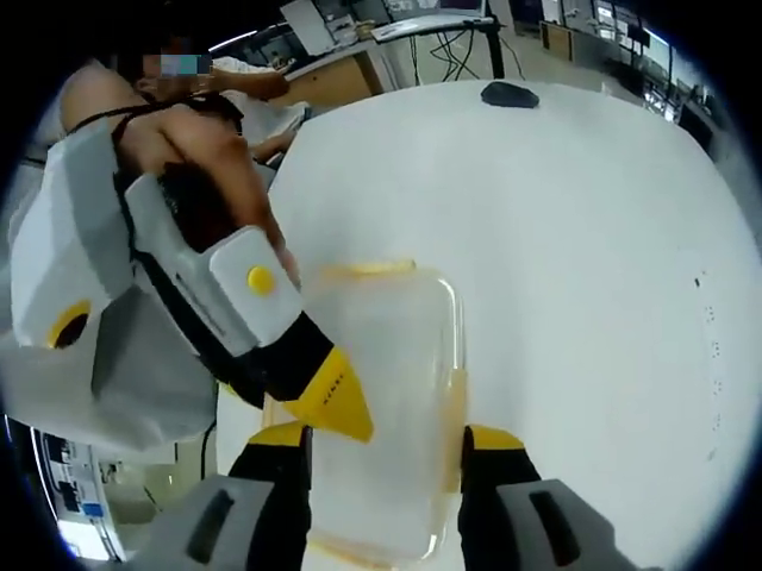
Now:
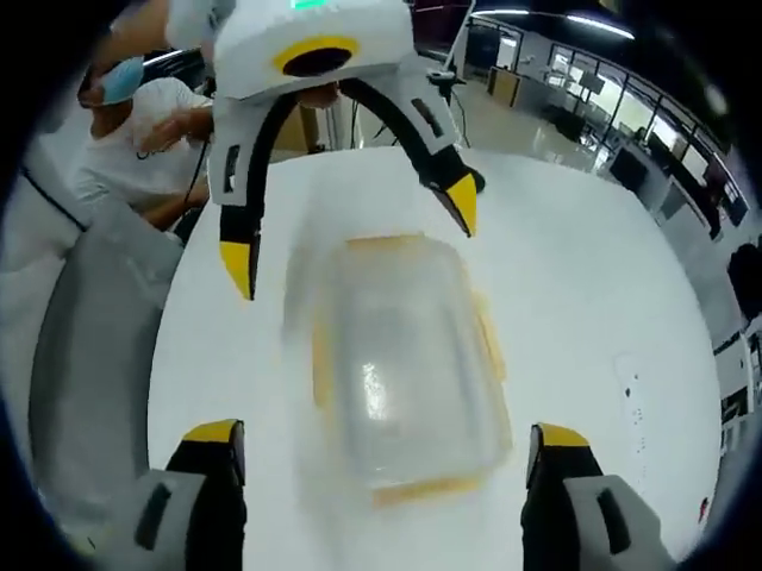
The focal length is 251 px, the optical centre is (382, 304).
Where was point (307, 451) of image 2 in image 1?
[393, 287]
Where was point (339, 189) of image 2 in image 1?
[415, 111]
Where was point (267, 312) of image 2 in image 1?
[361, 190]
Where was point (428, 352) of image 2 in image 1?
[503, 206]
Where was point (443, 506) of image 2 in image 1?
[526, 350]
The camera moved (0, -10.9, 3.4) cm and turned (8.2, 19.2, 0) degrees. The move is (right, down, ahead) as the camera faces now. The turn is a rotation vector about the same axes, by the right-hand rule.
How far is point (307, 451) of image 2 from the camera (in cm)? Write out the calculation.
Same point in image 1: (393, 287)
Lens distortion: too large to triangulate
Estimated depth: about 18.1 cm
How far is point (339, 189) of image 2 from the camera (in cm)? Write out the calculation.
Same point in image 1: (415, 111)
Lens distortion: too large to triangulate
Estimated depth: about 34.3 cm
